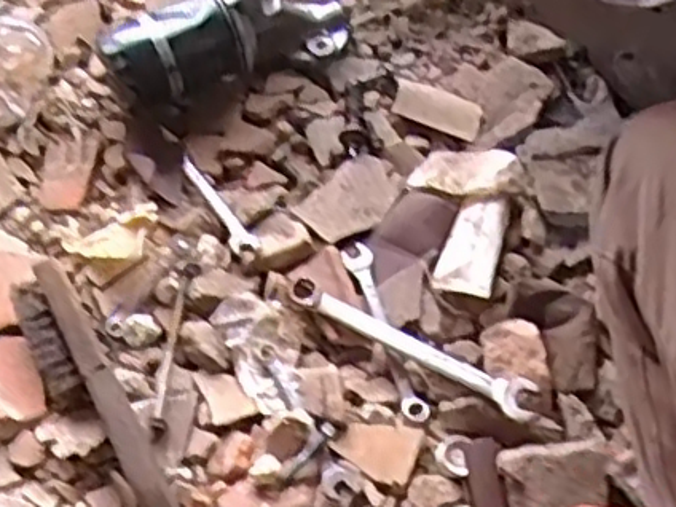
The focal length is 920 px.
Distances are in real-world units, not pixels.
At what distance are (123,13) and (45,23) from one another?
0.076 meters

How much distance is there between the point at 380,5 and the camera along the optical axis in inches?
35.59

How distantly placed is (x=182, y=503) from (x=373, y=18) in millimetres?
496

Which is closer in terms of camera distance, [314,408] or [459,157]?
[314,408]

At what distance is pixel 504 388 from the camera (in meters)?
0.673

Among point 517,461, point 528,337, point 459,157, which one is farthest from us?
point 459,157

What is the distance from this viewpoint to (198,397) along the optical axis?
2.240 feet

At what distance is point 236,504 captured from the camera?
645 millimetres

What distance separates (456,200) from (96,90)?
1.132 feet

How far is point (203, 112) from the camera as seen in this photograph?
32.64 inches

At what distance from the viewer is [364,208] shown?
0.768 meters

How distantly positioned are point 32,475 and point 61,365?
3.19 inches

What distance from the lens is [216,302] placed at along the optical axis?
0.712 m

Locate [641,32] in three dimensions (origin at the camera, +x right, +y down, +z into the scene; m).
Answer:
(0.188, -0.137, 0.577)

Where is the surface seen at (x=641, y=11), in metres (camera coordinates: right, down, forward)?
(0.182, -0.145, 0.558)

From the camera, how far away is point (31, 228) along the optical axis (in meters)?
0.770

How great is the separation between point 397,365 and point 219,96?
312 millimetres

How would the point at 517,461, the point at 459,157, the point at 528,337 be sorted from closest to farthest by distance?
the point at 517,461, the point at 528,337, the point at 459,157

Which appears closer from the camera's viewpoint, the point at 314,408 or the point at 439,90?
the point at 314,408

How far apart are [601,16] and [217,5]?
0.343 m

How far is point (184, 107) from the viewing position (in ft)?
2.674

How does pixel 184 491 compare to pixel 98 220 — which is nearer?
pixel 184 491

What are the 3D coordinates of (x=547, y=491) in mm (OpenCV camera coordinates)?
(144, 164, 636)
